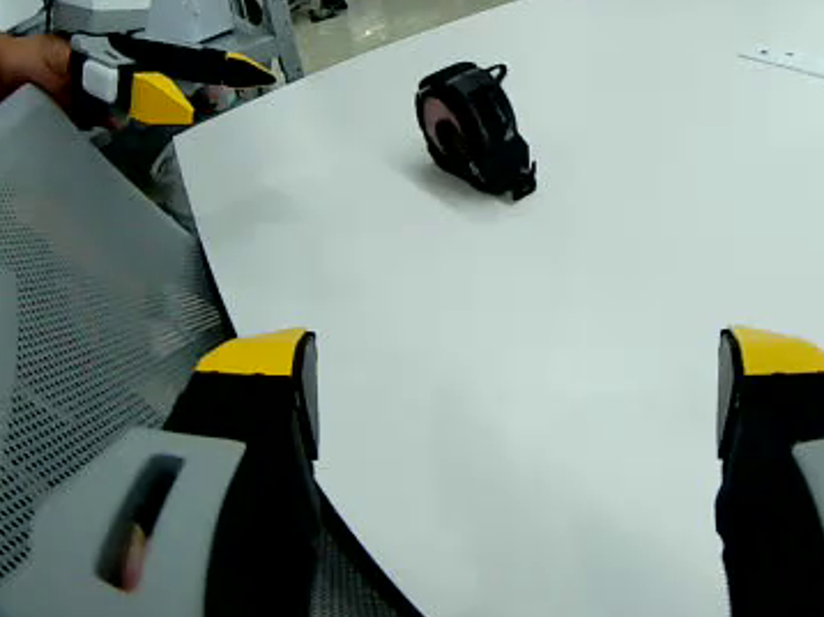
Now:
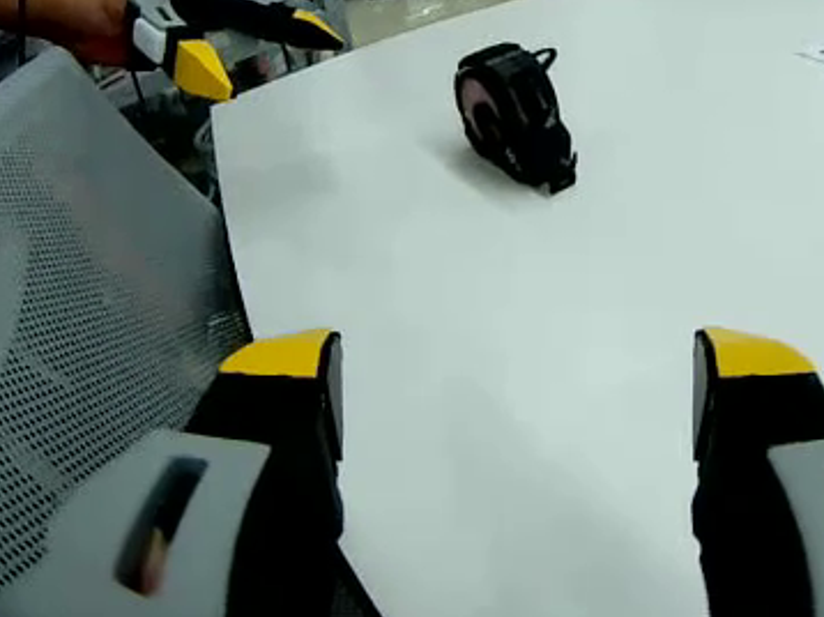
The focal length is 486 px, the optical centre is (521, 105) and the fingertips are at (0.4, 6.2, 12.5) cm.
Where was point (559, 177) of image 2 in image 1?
[520, 185]
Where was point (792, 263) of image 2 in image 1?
[752, 255]
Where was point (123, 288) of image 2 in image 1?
[113, 320]
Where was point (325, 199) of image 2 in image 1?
[297, 219]
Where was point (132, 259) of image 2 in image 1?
[118, 290]
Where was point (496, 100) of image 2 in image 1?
[458, 117]
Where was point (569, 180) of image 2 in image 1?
[530, 188]
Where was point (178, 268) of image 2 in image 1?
[163, 295]
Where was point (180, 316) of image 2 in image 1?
[171, 342]
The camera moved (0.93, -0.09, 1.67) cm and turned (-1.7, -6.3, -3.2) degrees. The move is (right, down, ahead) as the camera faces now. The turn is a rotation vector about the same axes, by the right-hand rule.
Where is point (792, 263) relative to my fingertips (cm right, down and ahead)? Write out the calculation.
Match in image 1: (752, 255)
Lens distortion: too large to triangulate
Depth by eye: about 23.6 cm
Right of the camera: about 15.5 cm
Down from the camera: about 9.1 cm
From the fingertips = (right, down, depth) - fingertips = (15.5, 9.1, 23.6) - (0.4, 6.2, 12.5) = (15.1, 2.9, 11.1) cm
If I closed now, would that point be between the fingertips? no
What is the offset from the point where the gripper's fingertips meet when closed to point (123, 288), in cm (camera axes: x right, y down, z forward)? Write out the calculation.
Match in image 1: (113, 320)
Lens distortion: too large to triangulate
Depth by eye: about 17.3 cm
Right of the camera: about -20.5 cm
Down from the camera: about 9.4 cm
From the fingertips = (right, down, depth) - fingertips = (-20.5, 9.4, 17.3) - (0.4, 6.2, 12.5) = (-20.9, 3.2, 4.8) cm
If I closed now, would that point be between the fingertips? no
